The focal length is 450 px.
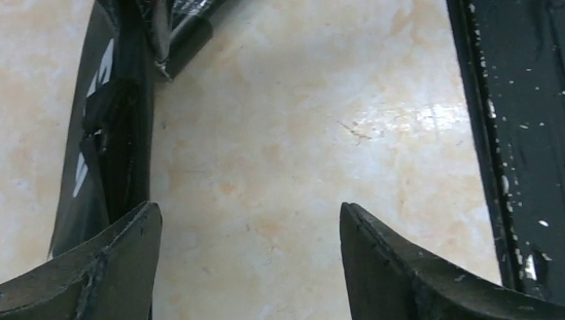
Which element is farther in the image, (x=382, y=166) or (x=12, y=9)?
(x=12, y=9)

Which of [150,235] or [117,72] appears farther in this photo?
[117,72]

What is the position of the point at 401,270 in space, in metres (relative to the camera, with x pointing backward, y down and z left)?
(-0.093, 0.022, -0.024)

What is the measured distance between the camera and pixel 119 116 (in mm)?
203

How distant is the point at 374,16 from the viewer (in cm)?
41.3

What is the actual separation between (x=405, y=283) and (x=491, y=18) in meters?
0.378

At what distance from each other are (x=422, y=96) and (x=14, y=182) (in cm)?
38.2

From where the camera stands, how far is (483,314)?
64 mm

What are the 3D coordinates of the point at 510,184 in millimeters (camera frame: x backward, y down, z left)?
(-366, 20, -181)

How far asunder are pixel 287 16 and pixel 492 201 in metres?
0.240

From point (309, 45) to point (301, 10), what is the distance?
1.47 inches

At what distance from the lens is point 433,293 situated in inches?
3.11

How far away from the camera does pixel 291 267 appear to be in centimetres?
36.6

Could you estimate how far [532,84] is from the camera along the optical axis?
15.09 inches

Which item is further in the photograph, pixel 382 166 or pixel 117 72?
pixel 382 166

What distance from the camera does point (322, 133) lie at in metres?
0.391

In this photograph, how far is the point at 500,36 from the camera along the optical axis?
0.395 metres

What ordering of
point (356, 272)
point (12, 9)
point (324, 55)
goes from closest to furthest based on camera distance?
point (356, 272) < point (324, 55) < point (12, 9)

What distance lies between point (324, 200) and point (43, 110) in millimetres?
285

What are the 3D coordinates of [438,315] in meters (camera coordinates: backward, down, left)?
(-0.074, 0.025, -0.025)

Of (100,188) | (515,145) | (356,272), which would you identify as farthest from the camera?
(515,145)

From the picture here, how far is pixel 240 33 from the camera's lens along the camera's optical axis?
421 millimetres

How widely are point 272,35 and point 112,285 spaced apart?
1.162 ft
